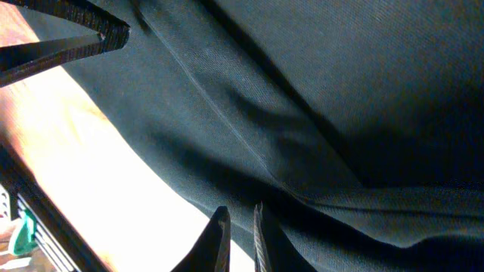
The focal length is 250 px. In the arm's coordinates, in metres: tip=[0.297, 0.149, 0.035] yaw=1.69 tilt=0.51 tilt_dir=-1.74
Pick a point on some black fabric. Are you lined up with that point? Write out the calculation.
Black fabric: pixel (296, 105)
Going straight down, the gripper lands at: (276, 181)
Gap right in the picture ≈ 0.008 m
Gap up in the picture ≈ 0.040 m
Picture right, in the arm's axes = (cos(yaw), sin(yaw)) = (cos(1.69), sin(1.69)) = (-0.119, 0.993)
Picture up, in the arm's axes = (-sin(yaw), cos(yaw)) = (-0.993, -0.119)
Move = gap right · picture right + gap up · picture up = 0.008 · (-0.119, 0.993) + 0.040 · (-0.993, -0.119) = (-0.041, 0.003) m
Goal = tip + move = (0.297, 0.149) + (-0.041, 0.003) = (0.256, 0.152) m
Distance to move = √((-0.041)² + 0.003²) = 0.041 m
Lined up (within 0.02 m)? 0.041 ≥ 0.02, so no
